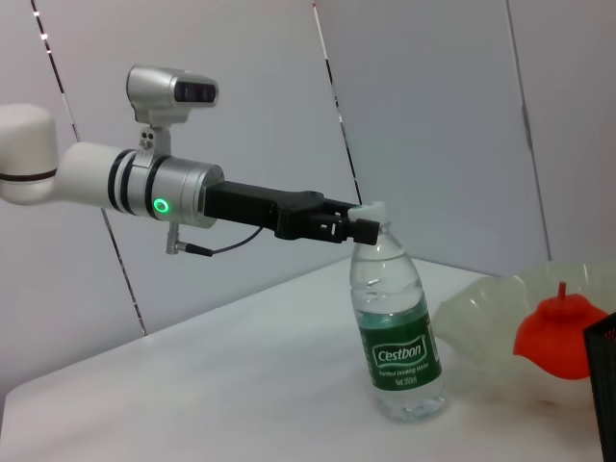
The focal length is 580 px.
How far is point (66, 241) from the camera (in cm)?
82.5
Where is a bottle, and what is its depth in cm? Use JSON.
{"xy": [388, 297], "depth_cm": 44.2}
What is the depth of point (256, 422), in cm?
54.3
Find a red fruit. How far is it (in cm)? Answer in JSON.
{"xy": [551, 336], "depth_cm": 45.5}
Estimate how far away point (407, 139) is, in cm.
82.0
